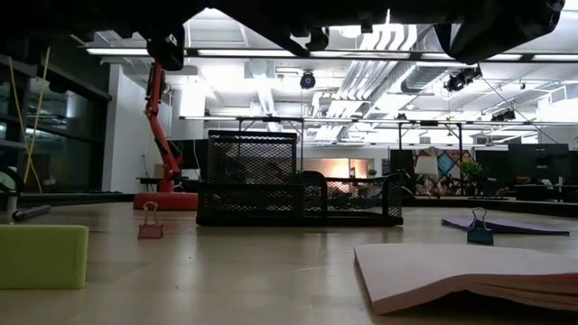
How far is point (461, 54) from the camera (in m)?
0.246
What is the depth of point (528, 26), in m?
0.203
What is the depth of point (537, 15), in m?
0.207
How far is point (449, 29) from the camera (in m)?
0.240
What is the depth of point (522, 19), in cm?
20.1
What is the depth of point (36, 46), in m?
0.322
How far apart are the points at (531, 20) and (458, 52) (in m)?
0.050
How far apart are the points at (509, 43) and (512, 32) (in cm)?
1.5
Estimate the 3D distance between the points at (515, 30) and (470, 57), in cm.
3.9
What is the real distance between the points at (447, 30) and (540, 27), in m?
0.060
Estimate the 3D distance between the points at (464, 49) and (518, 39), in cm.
3.5
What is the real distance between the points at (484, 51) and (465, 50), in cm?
1.3
